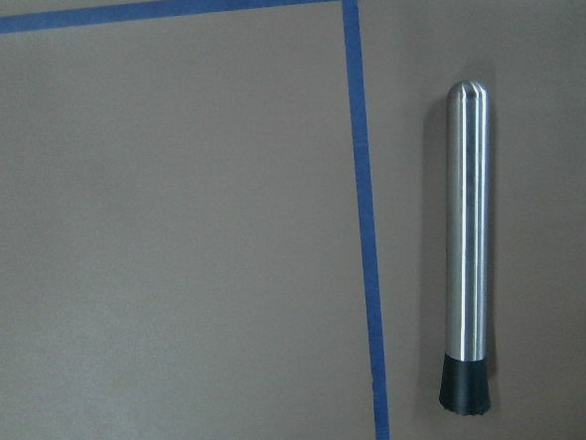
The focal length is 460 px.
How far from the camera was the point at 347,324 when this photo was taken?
1.020ft

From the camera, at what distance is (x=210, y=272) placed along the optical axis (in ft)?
1.004

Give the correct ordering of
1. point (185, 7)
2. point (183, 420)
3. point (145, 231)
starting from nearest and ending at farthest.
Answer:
point (185, 7)
point (145, 231)
point (183, 420)

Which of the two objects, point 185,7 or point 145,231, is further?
point 145,231

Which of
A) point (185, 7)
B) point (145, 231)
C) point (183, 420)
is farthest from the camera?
point (183, 420)

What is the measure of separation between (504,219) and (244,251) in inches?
6.73

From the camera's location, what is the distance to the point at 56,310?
31.0 centimetres

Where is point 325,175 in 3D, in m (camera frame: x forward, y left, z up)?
(0.296, -0.021, 0.029)

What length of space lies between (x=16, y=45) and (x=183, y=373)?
0.769 ft

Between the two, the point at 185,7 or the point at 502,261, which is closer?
the point at 185,7

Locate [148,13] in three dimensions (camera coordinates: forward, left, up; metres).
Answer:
(0.281, 0.088, 0.125)

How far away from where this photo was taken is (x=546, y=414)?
32.1 cm

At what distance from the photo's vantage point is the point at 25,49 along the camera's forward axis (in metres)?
0.284

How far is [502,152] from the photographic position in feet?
0.961

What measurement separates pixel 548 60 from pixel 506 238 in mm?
116

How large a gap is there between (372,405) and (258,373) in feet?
0.270

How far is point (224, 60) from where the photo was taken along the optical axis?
285mm

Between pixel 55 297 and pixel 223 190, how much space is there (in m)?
0.133

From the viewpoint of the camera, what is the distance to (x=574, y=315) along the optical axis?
0.310 meters

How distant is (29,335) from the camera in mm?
313

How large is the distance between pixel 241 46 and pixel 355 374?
228 mm

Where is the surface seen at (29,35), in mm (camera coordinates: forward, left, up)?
(283, 161, 113)

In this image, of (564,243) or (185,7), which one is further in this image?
(564,243)
